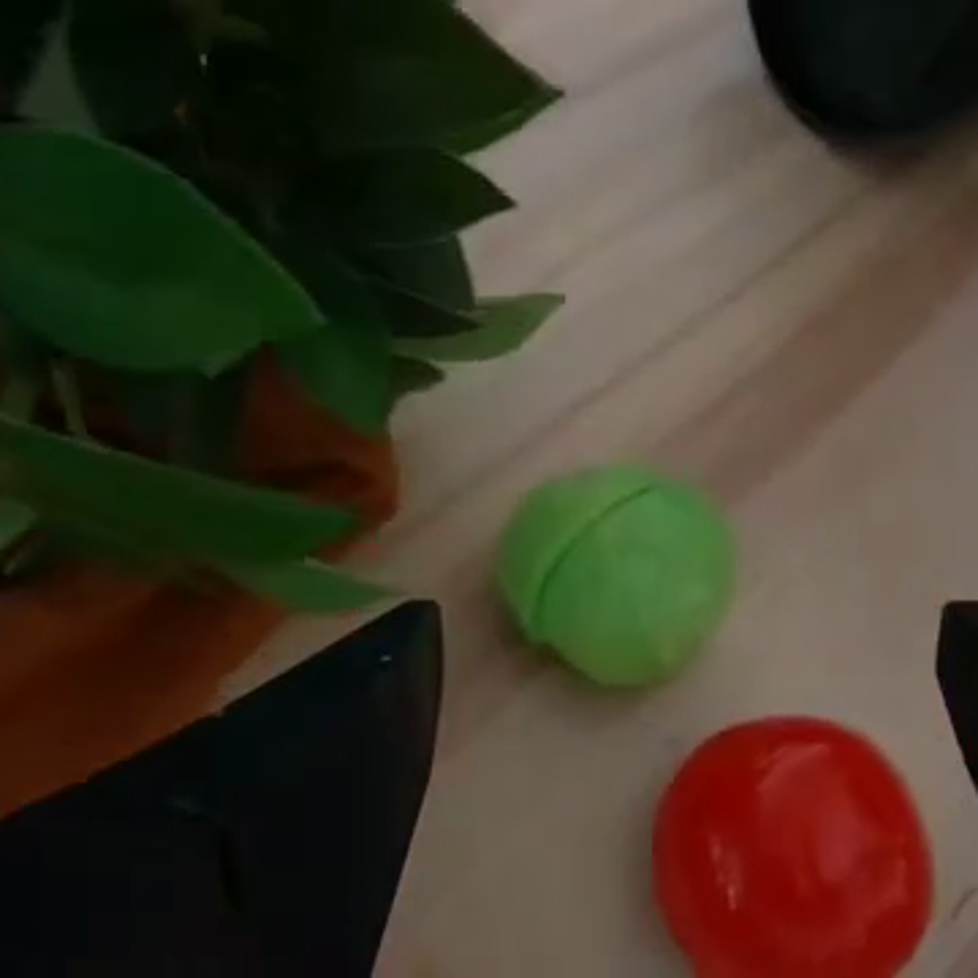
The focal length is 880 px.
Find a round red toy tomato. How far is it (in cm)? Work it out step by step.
Location: (791, 843)
Edges: (656, 847), (927, 847)
Span in pixels = 927 − 656 = 271 px
Physical span ≈ 5.3 cm
Distance from the camera = focal length × physical span ÷ span in pixels = 880 × 5.3 ÷ 271 = 17.2 cm
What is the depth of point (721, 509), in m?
0.238
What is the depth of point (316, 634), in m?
0.211
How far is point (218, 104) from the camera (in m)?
0.111
